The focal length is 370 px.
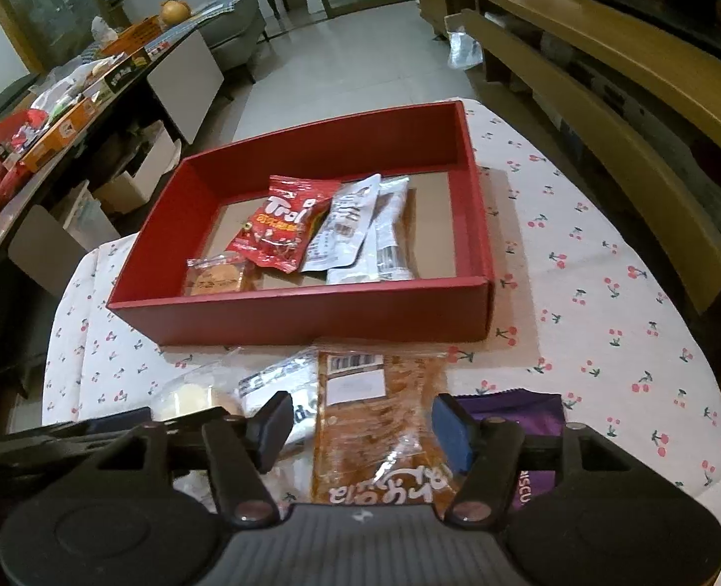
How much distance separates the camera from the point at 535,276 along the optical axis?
0.251m

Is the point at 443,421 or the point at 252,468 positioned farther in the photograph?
the point at 443,421

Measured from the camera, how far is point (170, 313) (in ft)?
0.805

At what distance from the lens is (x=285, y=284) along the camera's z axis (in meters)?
0.302

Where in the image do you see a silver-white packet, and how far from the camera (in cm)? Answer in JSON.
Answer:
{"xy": [344, 222], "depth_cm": 28.1}

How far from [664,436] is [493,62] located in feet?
2.550

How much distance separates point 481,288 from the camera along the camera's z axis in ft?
0.598

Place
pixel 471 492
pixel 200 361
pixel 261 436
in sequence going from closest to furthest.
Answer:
pixel 471 492 < pixel 261 436 < pixel 200 361

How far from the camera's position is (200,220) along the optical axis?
36.9 cm

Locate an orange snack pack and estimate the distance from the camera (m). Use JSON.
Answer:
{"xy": [379, 417], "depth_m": 0.190}

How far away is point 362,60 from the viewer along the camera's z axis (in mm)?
1301

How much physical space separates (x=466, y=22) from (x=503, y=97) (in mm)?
181

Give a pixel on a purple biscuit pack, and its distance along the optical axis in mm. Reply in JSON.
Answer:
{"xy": [534, 417], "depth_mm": 181}

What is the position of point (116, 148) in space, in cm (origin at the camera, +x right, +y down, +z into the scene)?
(-64.4, -39.3, 78.0)

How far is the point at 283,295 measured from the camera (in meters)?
0.208

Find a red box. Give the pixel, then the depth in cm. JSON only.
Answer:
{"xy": [309, 312], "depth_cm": 22.1}

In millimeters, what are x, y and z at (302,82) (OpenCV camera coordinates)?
(-227, -841, 1302)

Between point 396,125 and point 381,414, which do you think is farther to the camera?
point 396,125

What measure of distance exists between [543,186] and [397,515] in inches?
12.59

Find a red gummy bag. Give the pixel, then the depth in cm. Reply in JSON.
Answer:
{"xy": [284, 222], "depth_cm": 31.6}

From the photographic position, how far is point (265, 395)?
0.772 feet

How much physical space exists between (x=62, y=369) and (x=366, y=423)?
0.367m

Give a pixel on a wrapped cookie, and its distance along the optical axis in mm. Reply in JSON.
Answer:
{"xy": [216, 275], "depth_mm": 299}
